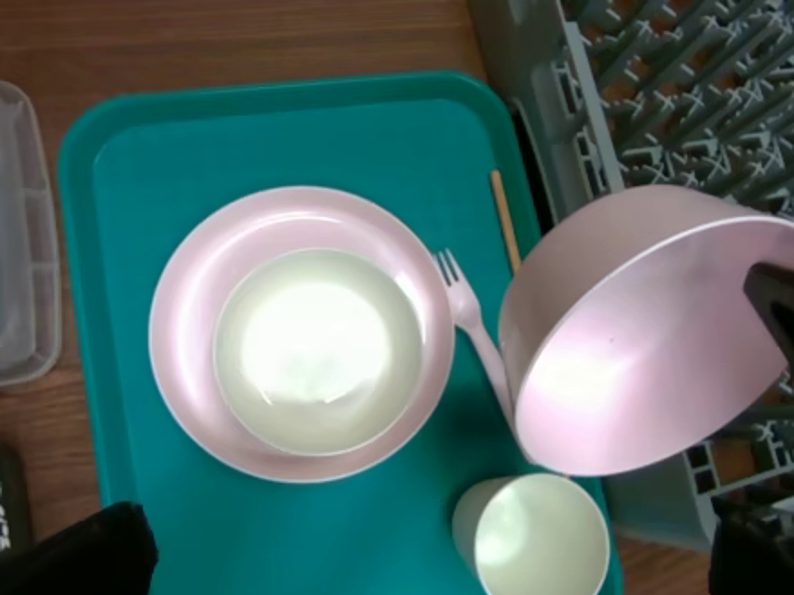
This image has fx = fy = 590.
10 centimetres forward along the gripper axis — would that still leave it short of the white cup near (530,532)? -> Yes
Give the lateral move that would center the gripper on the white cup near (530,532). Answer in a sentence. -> For the fingers to line up with the white cup near (530,532), the hand should shift 6.0 centimetres right.
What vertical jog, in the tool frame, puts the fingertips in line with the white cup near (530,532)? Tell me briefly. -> It's 20.3 centimetres down.
